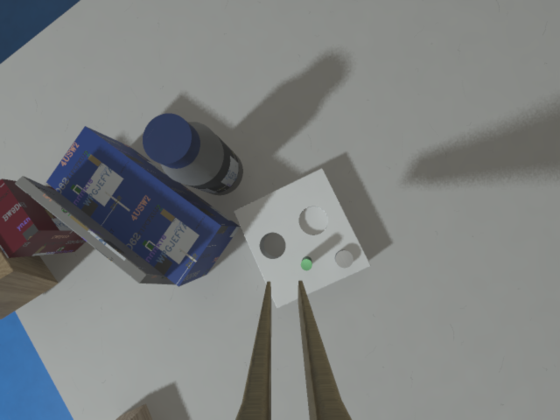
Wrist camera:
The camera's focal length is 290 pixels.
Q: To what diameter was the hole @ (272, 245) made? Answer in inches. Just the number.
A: 0.8
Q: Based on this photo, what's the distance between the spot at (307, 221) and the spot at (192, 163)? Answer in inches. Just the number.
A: 4.0
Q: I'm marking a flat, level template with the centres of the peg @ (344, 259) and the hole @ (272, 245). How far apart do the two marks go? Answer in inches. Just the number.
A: 2.2
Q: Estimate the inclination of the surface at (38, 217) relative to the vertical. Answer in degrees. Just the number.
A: 0
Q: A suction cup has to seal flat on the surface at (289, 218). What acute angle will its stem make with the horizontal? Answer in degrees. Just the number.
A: 90
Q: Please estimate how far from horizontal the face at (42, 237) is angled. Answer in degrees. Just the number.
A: 90
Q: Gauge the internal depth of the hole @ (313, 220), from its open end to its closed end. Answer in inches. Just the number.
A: 0.2
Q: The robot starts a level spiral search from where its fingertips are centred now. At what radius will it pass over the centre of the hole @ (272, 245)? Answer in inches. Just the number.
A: 1.0
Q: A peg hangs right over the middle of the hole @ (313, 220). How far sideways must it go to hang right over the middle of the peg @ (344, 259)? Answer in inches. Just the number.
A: 1.5
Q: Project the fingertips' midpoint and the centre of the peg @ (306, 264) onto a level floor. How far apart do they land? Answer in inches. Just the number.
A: 0.5
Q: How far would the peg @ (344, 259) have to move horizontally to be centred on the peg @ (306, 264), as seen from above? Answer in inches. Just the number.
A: 1.1
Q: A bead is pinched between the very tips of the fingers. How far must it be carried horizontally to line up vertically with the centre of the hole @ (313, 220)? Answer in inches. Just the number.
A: 1.7
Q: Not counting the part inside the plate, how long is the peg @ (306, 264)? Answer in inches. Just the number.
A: 0.9
